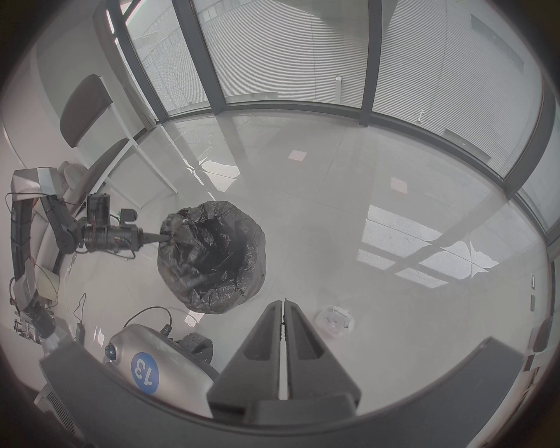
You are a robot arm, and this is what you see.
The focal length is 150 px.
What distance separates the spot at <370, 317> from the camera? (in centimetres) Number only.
37.6
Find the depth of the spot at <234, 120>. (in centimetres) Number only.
117.1
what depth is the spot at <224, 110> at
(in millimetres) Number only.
1372
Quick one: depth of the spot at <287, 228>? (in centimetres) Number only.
57.0
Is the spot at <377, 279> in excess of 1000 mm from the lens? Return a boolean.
false
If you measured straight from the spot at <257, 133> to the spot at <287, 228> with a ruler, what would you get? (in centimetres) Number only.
79.8
